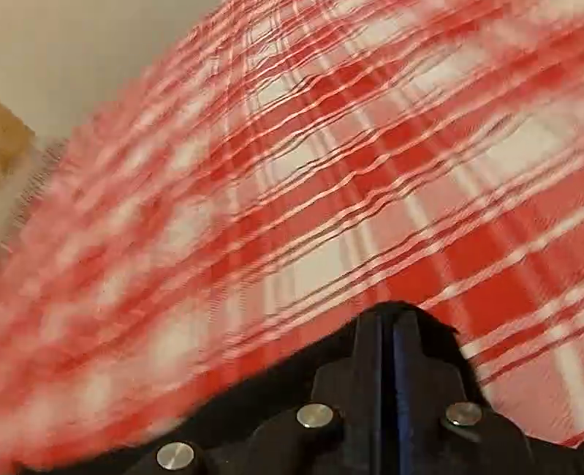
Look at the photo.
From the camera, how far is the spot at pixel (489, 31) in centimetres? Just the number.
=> 33.8
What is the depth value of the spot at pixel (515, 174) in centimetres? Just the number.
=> 22.3
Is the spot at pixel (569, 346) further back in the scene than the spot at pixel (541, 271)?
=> No.
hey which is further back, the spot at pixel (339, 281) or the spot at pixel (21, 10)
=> spot at pixel (21, 10)
